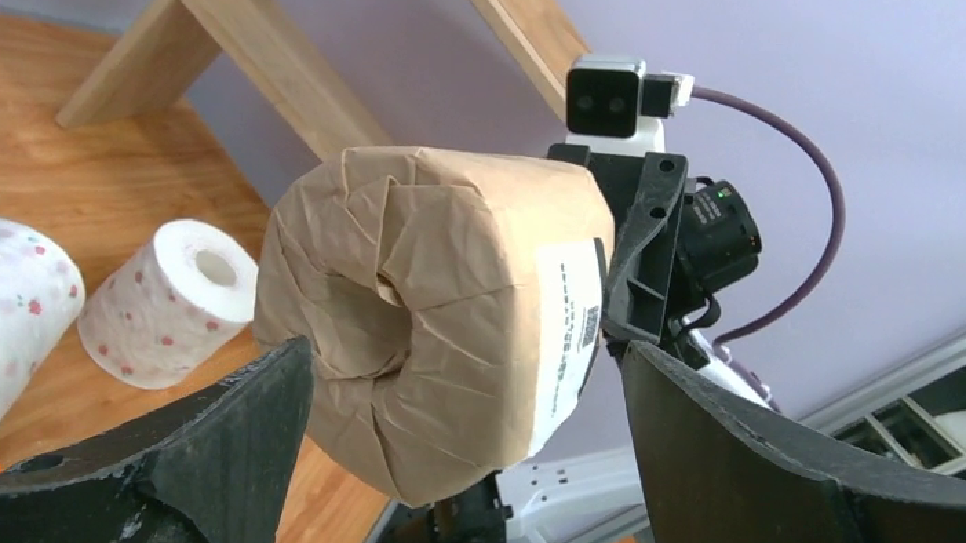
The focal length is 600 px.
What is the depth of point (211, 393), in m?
0.103
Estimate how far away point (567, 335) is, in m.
0.184
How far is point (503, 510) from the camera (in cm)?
58.3
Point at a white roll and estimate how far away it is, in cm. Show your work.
Position in the image: (171, 308)
Edges: (107, 370), (238, 243)
Size in the image = √((238 - 107)² + (370 - 243)²) = 182 px
True size ≈ 15.2 cm
Depth = focal length × true size / size in the image = 600 × 15.2 / 182 = 50.1 cm
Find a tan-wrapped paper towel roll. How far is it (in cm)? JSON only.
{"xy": [430, 263], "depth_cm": 16.4}
